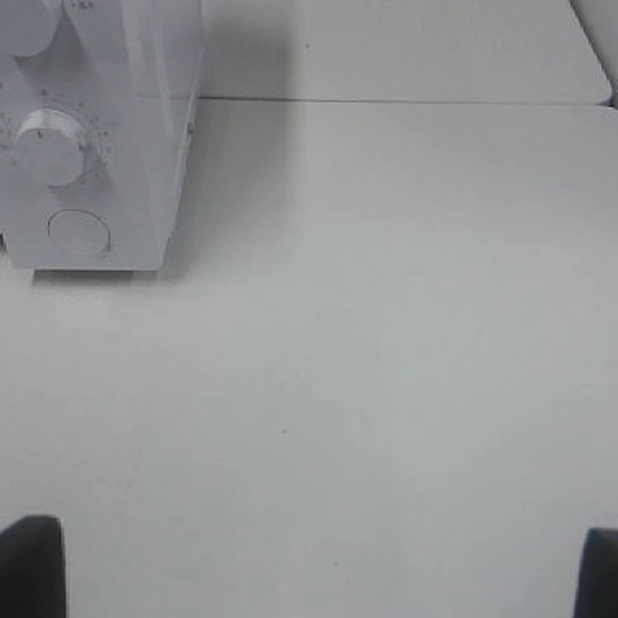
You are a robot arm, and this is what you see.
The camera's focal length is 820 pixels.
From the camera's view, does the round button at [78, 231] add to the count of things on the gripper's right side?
no
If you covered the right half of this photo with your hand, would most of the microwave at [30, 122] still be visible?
yes
